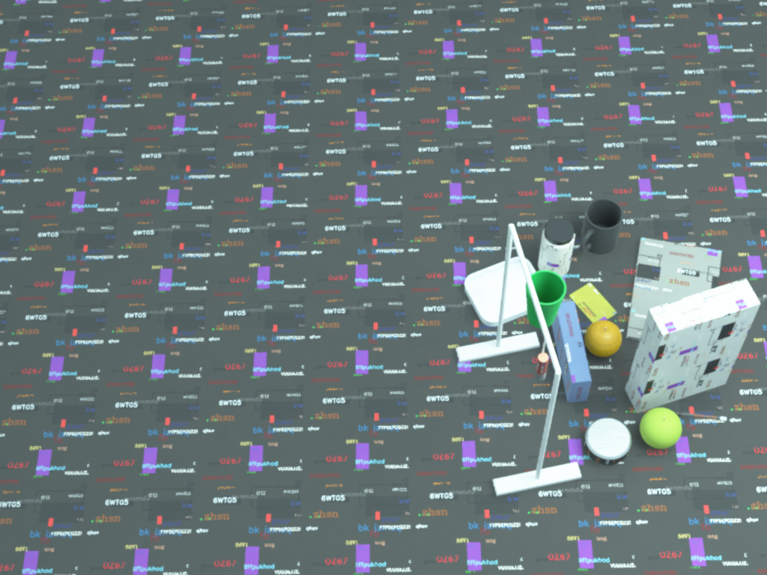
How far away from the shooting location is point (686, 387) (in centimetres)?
245.2

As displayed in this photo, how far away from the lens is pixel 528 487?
2.39 m

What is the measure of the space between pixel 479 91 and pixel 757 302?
900 mm

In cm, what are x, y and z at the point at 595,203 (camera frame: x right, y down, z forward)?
(42.6, -16.9, 262.9)

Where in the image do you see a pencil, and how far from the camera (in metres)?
(701, 416), 2.463 metres

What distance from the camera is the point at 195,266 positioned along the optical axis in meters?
2.67

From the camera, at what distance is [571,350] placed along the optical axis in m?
2.46

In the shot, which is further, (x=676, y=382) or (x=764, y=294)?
(x=764, y=294)

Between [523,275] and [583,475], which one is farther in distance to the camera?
[523,275]

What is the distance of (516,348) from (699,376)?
350mm

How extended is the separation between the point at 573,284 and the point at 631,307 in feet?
0.41

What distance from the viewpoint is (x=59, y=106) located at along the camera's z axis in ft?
9.51

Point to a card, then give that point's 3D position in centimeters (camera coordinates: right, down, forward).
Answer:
(592, 303), at (41.6, 3.2, 260.4)

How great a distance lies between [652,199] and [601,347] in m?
0.41

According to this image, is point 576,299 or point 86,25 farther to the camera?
point 86,25

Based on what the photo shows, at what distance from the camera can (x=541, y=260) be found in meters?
2.61

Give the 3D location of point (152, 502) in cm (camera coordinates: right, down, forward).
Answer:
(-42.4, 39.4, 240.5)

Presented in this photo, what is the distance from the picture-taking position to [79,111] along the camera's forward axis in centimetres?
288.9

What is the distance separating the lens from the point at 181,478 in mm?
2428
